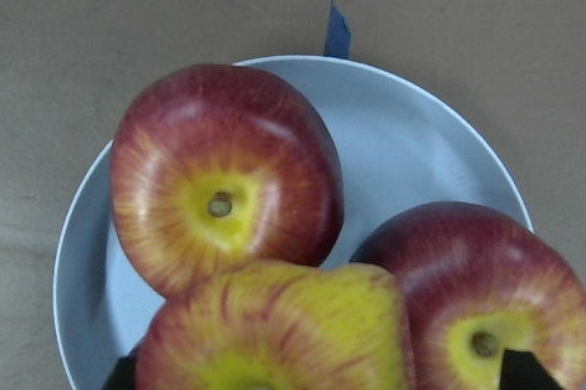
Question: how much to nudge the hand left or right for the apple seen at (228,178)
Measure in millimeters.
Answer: left 26mm

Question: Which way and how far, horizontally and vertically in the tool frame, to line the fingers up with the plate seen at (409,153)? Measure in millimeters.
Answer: right 38mm and up 54mm

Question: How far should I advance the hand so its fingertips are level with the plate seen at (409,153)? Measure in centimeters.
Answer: 6.8cm

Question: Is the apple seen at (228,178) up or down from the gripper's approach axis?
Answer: up

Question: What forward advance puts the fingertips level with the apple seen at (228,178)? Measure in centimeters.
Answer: 0.7cm

